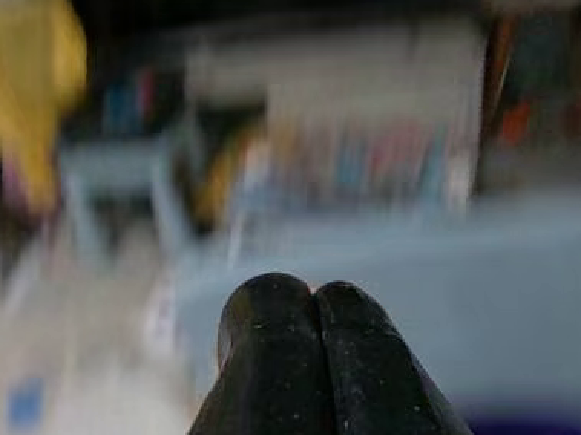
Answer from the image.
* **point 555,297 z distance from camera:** 43.4 centimeters.
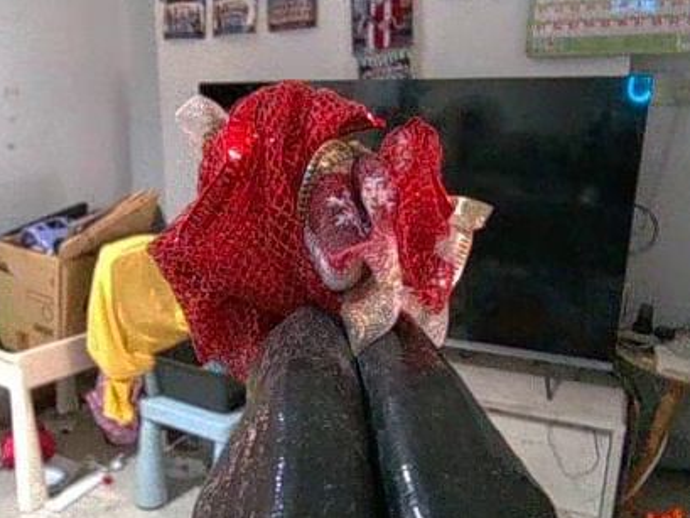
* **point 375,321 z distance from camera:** 9.0 centimeters.
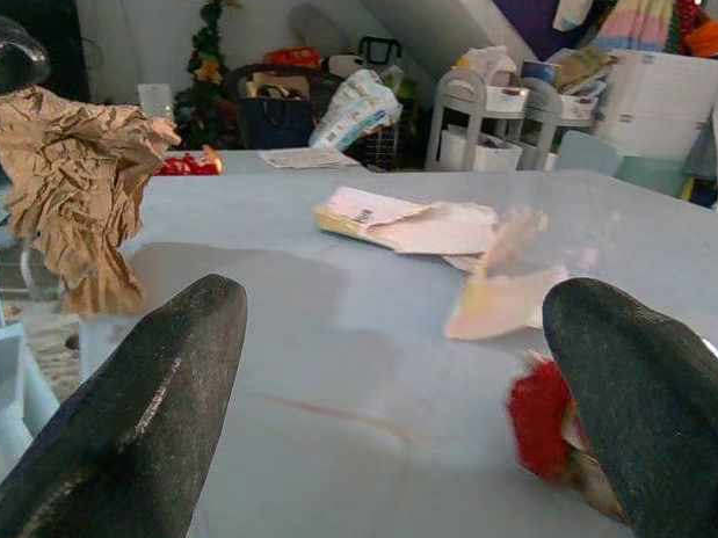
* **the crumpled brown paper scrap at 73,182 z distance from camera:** 21.7 centimeters.
